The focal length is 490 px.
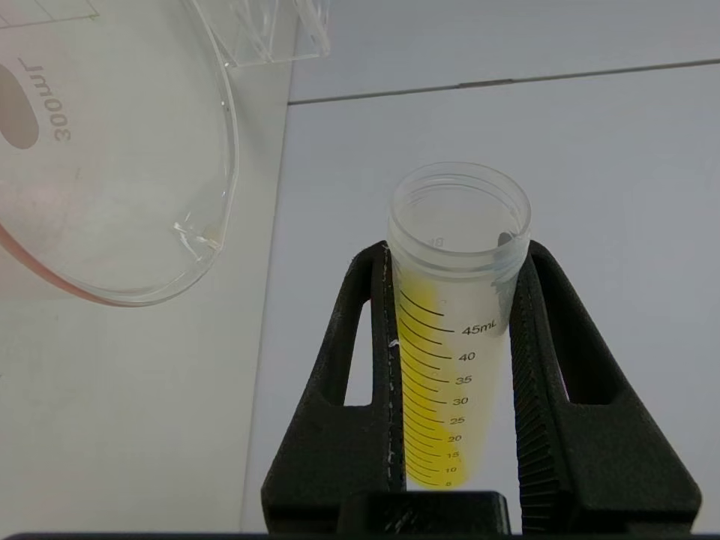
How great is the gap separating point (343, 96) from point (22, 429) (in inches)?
13.41

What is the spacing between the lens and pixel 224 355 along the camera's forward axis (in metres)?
0.334

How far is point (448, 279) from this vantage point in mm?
106

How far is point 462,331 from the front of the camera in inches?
4.51

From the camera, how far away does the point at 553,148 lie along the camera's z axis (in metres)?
0.366

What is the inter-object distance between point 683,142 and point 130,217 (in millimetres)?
369

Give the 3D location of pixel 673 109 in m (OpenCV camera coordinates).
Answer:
(0.238, -0.122, 0.348)

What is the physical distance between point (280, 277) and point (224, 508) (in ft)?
0.550

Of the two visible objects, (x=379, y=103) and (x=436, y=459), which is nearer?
(x=436, y=459)

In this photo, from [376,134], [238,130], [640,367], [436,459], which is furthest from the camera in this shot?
[376,134]

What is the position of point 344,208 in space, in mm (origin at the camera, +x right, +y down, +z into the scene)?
(-11, -50, 399)

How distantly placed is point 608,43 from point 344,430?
421mm

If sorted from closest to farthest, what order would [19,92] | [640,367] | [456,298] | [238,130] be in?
[456,298] < [19,92] < [640,367] < [238,130]

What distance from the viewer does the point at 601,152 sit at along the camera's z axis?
354 mm

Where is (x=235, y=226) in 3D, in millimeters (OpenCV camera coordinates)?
(-86, -30, 356)

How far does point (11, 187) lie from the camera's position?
197 millimetres

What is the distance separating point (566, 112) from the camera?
372mm

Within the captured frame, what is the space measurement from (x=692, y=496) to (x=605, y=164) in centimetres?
33.8

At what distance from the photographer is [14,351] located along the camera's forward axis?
0.194 meters

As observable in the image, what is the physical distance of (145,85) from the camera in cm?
27.2

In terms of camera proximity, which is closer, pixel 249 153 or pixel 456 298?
pixel 456 298

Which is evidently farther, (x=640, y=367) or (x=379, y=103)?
(x=379, y=103)

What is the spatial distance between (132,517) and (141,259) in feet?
0.414
